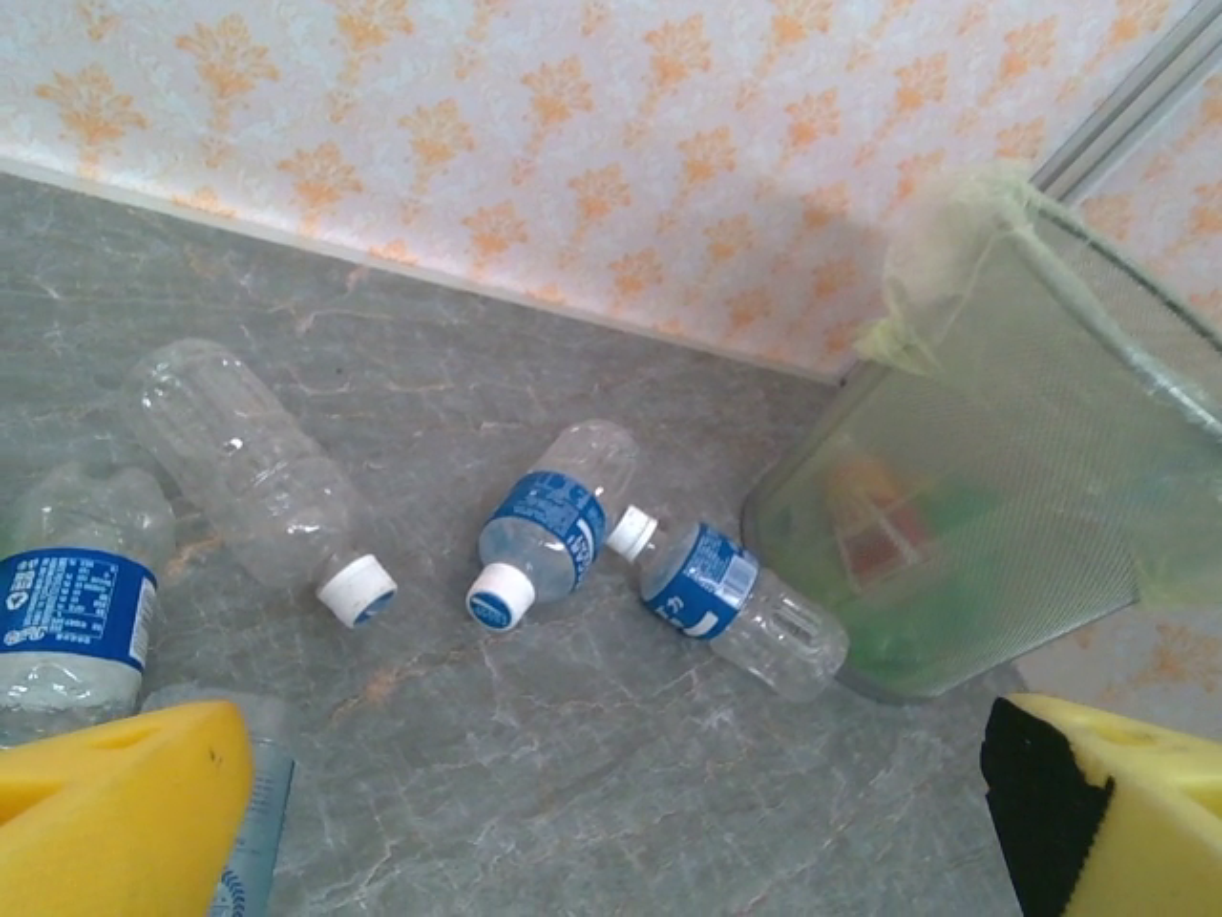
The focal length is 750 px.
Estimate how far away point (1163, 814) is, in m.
0.064
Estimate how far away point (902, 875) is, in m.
0.444
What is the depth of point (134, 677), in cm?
27.8
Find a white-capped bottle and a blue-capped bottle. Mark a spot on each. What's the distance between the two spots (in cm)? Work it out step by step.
White-capped bottle: at (281, 505), depth ≈ 34.3 cm
Blue-capped bottle: at (541, 539), depth ≈ 40.2 cm
Gap across the image ≈ 11.7 cm
Depth gap = 40.2 - 34.3 = 5.9 cm
Distance = √(gap across the image² + depth gap²) = √(11.7² + 5.9²) = 13.1 cm
